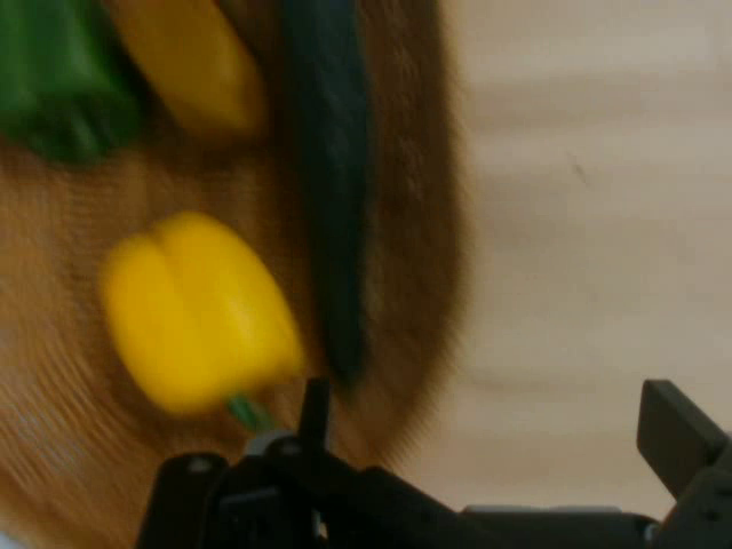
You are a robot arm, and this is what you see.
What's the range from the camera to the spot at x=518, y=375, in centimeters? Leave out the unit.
34.7
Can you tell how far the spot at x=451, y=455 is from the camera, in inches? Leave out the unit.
13.7
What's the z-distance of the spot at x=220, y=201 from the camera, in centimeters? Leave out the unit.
34.0
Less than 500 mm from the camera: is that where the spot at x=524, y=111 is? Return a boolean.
true
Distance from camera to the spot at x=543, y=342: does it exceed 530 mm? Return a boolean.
false
